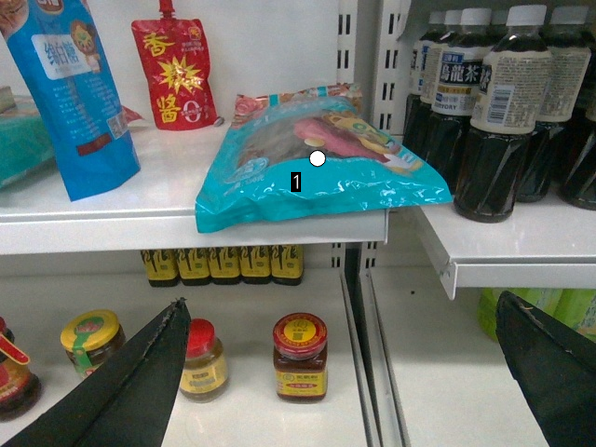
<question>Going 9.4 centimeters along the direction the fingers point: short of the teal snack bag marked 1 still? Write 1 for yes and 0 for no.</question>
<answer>1</answer>
